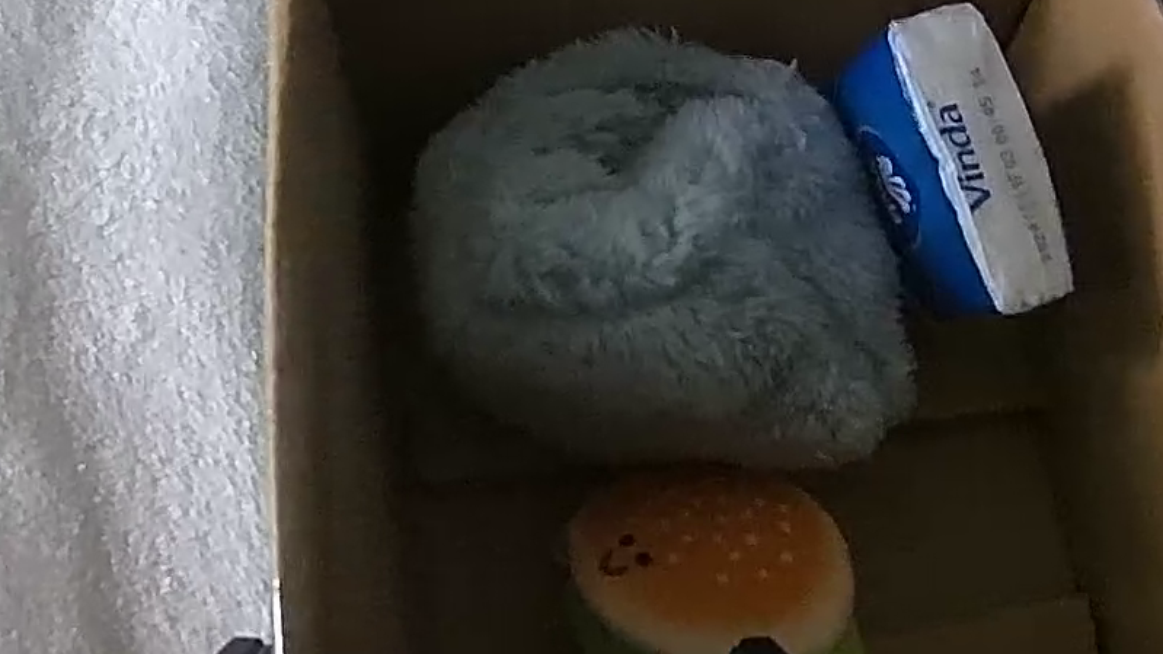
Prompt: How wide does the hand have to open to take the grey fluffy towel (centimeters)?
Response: 8.2 cm

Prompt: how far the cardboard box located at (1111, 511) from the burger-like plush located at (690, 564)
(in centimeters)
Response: 9.1 cm

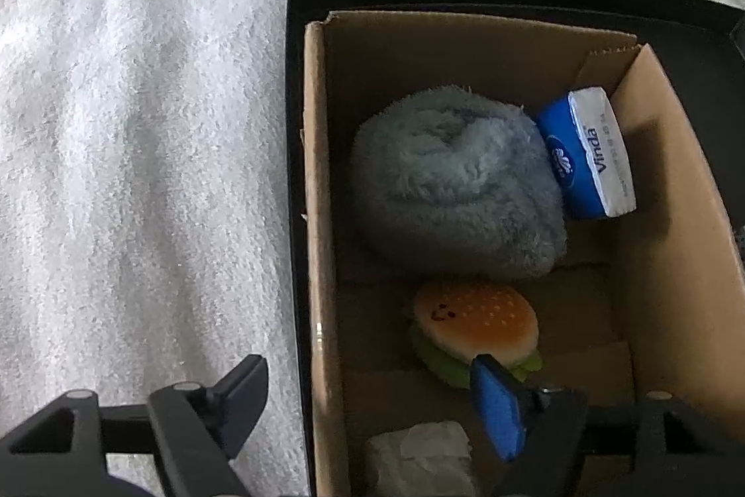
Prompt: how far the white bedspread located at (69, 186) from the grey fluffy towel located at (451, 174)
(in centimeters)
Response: 22.7 cm

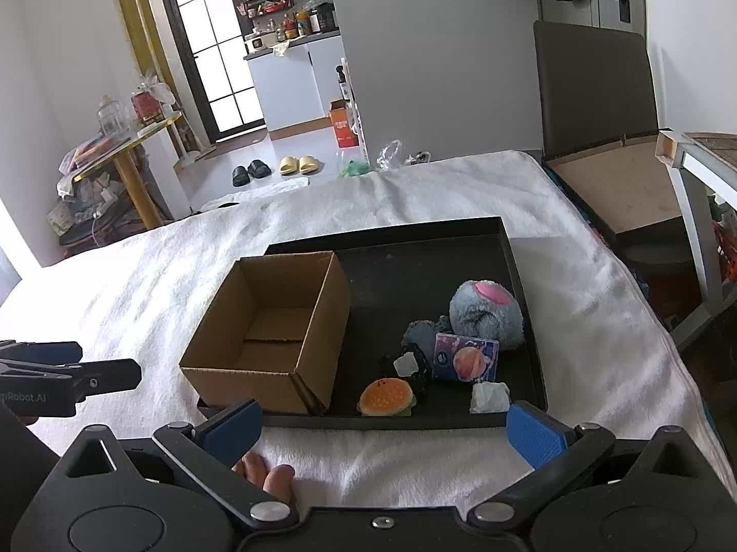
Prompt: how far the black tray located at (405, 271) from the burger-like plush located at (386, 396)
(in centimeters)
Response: 23.5 cm

